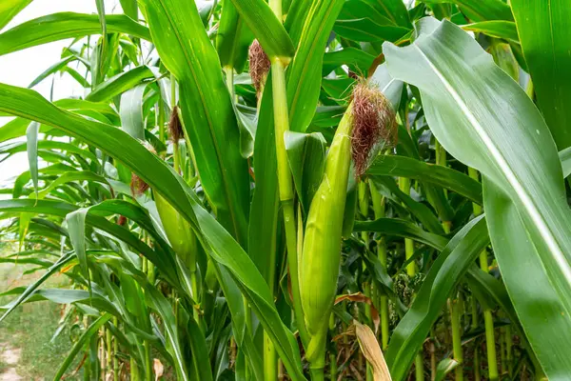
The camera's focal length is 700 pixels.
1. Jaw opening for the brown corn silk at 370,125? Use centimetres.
4.4 centimetres
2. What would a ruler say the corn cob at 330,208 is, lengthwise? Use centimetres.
27.6 centimetres
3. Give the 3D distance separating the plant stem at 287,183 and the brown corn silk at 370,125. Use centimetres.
10.6 centimetres
